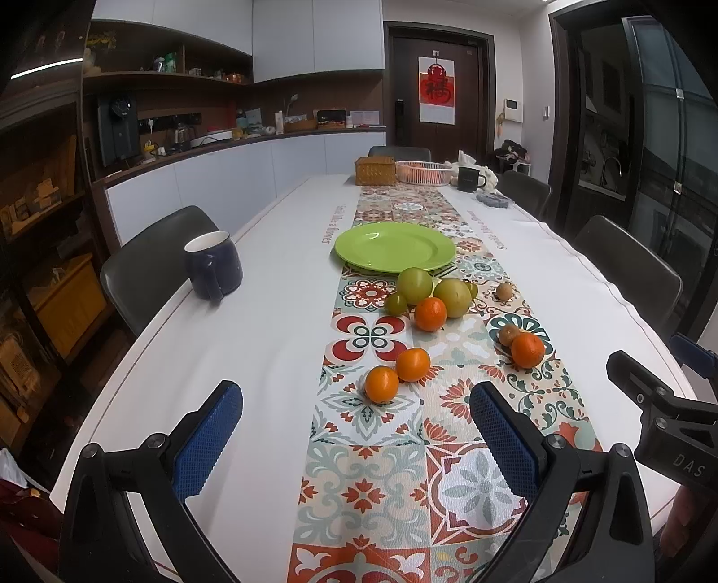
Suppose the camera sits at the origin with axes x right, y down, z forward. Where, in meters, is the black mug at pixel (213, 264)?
(-0.207, -0.059, 0.361)
